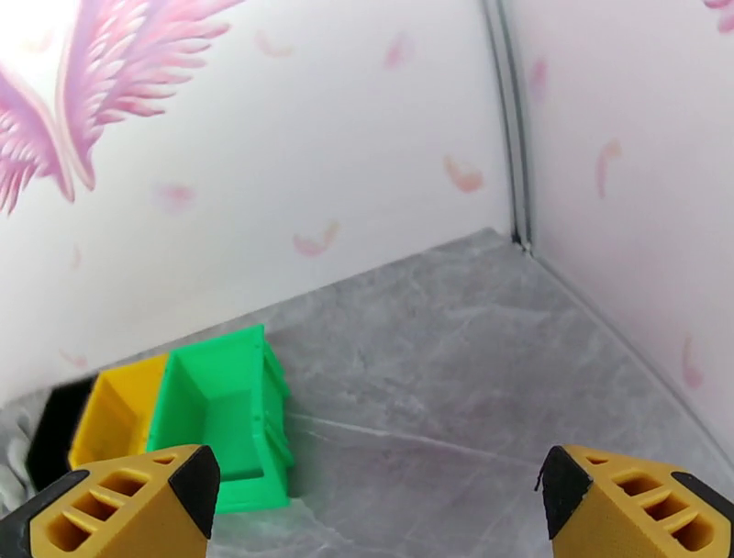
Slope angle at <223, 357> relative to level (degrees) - 86°
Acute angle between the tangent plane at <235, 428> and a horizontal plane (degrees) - 1°
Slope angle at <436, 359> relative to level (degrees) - 0°
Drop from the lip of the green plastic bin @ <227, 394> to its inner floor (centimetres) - 8 centimeters
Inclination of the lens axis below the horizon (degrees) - 33°
